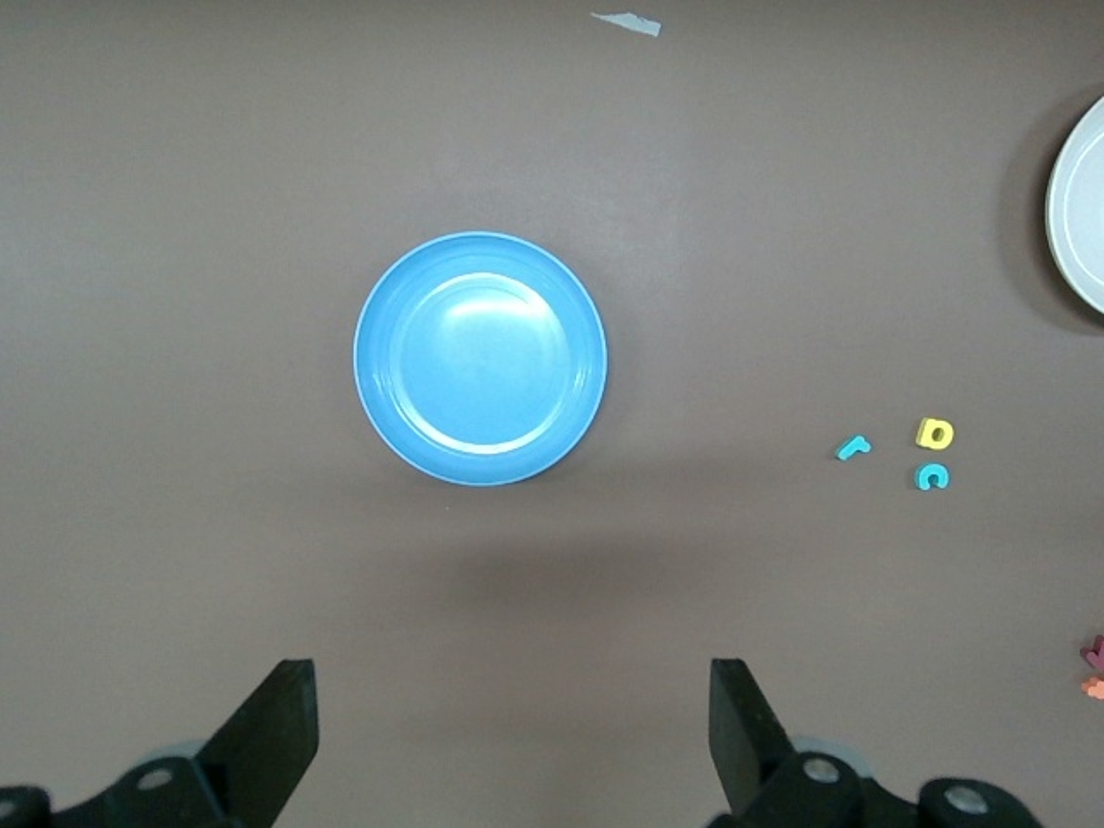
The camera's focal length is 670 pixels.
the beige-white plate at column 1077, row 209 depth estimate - 52.4 centimeters
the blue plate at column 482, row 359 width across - 19.9 centimeters
